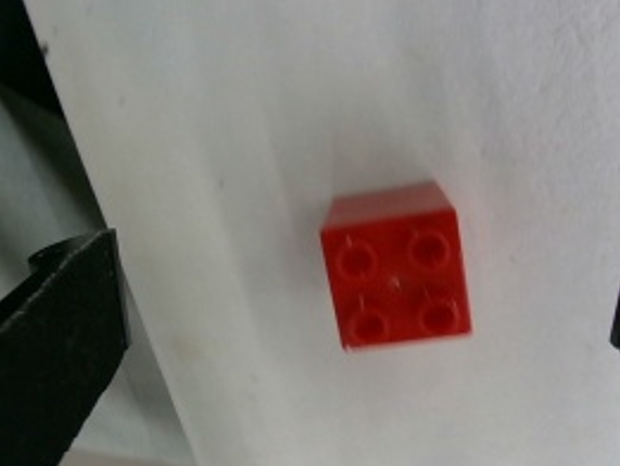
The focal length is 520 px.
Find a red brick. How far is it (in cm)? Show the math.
Pixel: (395, 265)
Opposite edges: (328, 275), (462, 256)
Size in the image = √((462 - 328)² + (275 - 256)²) = 135 px
True size ≈ 3.0 cm
Depth = focal length × true size / size in the image = 520 × 3.0 / 135 = 11.6 cm
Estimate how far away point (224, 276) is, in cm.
16.2
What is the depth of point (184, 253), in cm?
16.1
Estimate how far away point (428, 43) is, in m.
0.141
